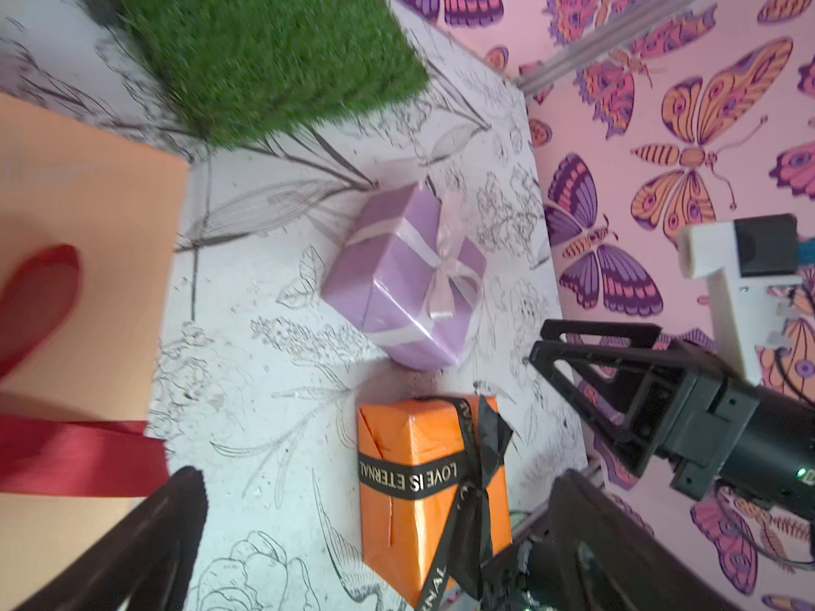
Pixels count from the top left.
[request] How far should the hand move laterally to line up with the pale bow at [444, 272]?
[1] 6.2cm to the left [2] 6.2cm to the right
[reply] 2
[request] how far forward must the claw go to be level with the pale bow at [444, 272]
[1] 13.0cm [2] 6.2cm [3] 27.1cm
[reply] 3
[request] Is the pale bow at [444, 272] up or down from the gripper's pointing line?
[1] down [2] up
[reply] 1
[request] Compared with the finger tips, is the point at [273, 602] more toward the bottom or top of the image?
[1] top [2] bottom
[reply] 2
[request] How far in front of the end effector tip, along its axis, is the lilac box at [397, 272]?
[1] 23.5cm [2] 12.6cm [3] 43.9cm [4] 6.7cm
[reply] 1
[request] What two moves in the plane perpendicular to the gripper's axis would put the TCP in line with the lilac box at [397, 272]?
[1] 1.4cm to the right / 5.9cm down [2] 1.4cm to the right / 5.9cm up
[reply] 1
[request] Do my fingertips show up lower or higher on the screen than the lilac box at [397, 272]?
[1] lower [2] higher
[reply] 1
